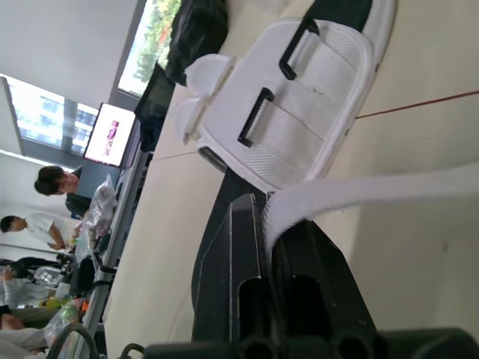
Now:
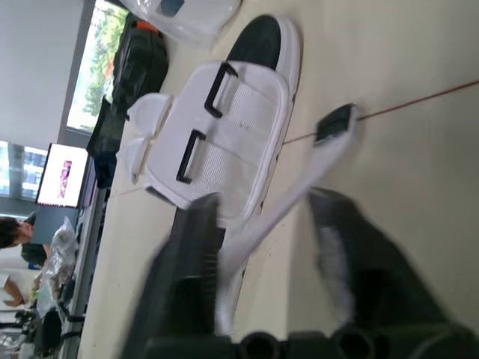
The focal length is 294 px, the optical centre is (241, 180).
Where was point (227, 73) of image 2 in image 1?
[307, 30]
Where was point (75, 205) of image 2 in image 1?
[118, 164]
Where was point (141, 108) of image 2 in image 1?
[199, 68]
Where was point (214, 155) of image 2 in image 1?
[280, 120]
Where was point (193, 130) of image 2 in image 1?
[263, 88]
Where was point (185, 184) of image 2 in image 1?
[245, 146]
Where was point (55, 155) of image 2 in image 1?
[104, 115]
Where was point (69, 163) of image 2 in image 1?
[117, 124]
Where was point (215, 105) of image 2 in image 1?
[290, 64]
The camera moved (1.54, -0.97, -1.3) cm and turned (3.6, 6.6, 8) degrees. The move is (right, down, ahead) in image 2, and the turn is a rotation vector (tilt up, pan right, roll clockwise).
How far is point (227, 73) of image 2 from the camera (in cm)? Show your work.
Match in image 1: (307, 30)
Lens distortion: small
Without the rotation = (307, 30) rotated by (-3.6, -6.6, -8) degrees = (252, 50)
Parallax in x = 252 − 227 = 25 px
Pixels from centre = 252 − 241 = 11 px
Depth = (focal length × move right − pixels from centre × move ahead) / parallax = (294 × 1.54 − 11 × (-1.3)) / 25 = (452.76 − (-14.3)) / 25 = 467.06 / 25 = 18.7 cm
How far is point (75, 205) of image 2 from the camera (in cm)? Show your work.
Match in image 1: (118, 164)
Lens distortion: small
Without the rotation = (118, 164) rotated by (-3.6, -6.6, -8) degrees = (76, 203)
Parallax in y = 203 − 205 = -2 px, too small to triangulate
Depth by eye ≈ 138.3 cm
